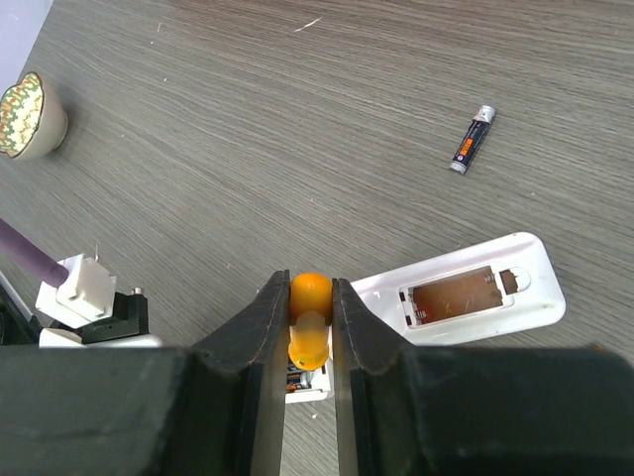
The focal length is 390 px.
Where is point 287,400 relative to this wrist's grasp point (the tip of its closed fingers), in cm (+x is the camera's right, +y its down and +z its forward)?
(-1.6, 8.4, 9.3)

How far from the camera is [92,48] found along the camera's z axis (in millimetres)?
448

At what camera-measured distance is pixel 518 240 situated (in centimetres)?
19.8

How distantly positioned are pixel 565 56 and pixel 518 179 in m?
0.076

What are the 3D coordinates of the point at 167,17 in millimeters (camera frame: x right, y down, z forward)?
(-154, -225, 393)

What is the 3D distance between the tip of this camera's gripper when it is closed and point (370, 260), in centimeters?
10.9

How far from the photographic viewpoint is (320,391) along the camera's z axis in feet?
0.762

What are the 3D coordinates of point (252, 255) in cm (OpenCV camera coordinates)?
(-5.0, 1.3, 29.5)

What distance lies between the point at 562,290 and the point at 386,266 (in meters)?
0.096

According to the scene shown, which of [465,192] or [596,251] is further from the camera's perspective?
[465,192]

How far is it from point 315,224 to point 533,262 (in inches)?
5.46

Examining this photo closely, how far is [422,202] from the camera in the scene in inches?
9.58

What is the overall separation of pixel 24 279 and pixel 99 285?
39.6 cm

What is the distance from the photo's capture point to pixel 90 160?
41.2cm

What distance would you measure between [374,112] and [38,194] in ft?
1.344

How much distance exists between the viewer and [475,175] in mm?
232

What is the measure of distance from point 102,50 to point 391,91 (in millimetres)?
362

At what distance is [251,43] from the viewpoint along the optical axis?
1.095 ft

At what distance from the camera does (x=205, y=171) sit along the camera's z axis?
33.2 cm

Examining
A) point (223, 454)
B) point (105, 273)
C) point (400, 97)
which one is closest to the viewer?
point (223, 454)

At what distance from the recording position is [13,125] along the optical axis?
1.432ft

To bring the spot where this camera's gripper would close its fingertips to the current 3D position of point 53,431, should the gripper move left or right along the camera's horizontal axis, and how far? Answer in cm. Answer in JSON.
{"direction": "left", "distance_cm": 1.8}

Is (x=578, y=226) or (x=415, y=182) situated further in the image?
(x=415, y=182)

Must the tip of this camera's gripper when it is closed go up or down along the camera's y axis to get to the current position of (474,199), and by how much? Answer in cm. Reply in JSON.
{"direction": "up", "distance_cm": 4.0}

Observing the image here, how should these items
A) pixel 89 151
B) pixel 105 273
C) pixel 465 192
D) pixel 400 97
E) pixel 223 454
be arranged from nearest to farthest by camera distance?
1. pixel 223 454
2. pixel 105 273
3. pixel 465 192
4. pixel 400 97
5. pixel 89 151

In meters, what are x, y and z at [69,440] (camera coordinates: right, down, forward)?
(-0.019, 0.015, 0.029)

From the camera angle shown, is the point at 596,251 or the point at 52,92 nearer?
the point at 596,251
